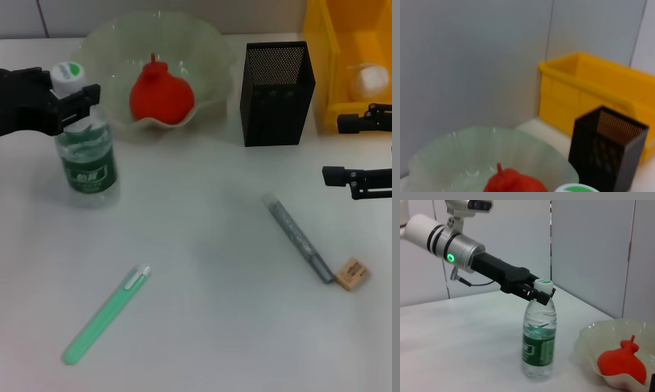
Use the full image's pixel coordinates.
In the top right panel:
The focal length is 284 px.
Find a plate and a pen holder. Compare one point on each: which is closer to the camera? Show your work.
Plate: at (448, 149), depth ~ 41.9 cm
Pen holder: at (606, 154), depth ~ 36.0 cm
Compare the depths: 36.0 < 41.9
Closer to the camera: pen holder
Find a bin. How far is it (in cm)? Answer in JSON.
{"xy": [589, 84], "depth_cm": 48.1}
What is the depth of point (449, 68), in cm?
42.1
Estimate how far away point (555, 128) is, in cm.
57.3
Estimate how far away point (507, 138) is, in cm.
44.3
